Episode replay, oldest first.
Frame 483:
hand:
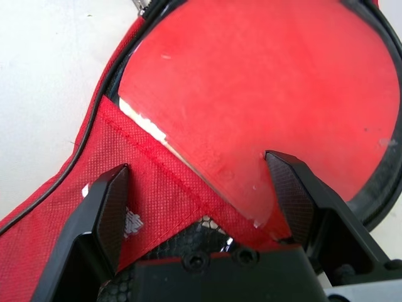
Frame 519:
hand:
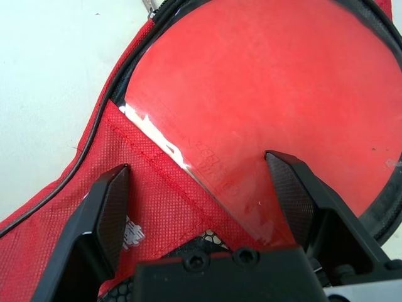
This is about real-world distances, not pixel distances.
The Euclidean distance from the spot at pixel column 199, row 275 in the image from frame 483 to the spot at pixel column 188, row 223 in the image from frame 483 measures 5.7 cm.
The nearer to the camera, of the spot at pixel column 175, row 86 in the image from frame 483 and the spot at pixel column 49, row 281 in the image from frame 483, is the spot at pixel column 49, row 281 in the image from frame 483.
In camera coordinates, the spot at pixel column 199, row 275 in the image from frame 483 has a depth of 6.0 cm.
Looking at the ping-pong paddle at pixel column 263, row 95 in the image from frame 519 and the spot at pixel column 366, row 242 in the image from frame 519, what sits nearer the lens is the spot at pixel column 366, row 242 in the image from frame 519.
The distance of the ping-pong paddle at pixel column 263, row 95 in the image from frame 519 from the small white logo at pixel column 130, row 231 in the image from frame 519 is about 9.4 cm.
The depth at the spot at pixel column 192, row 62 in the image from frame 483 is 13.1 cm.
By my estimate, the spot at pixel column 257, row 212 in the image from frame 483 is 12.0 cm from the camera.
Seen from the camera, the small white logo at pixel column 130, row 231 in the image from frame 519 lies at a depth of 11.5 cm.
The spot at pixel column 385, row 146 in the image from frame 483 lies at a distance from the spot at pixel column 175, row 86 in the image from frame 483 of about 11.3 cm.
